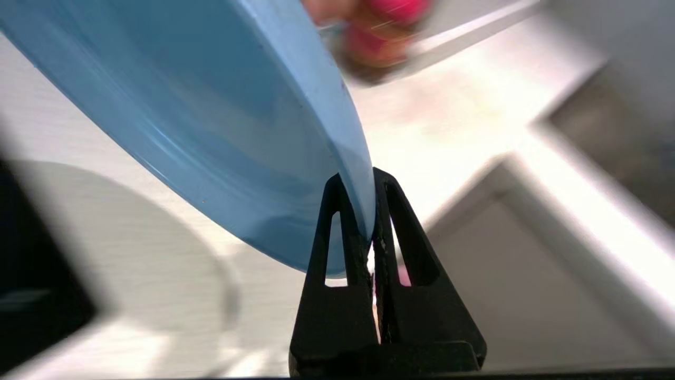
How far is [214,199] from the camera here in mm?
224

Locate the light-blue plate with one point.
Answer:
(211, 105)

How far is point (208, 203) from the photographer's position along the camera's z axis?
0.22 meters

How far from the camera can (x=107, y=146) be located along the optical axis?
313 millimetres

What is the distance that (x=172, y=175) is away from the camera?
0.726 feet

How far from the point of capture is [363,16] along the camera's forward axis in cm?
36.8

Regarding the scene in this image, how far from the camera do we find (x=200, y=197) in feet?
0.73
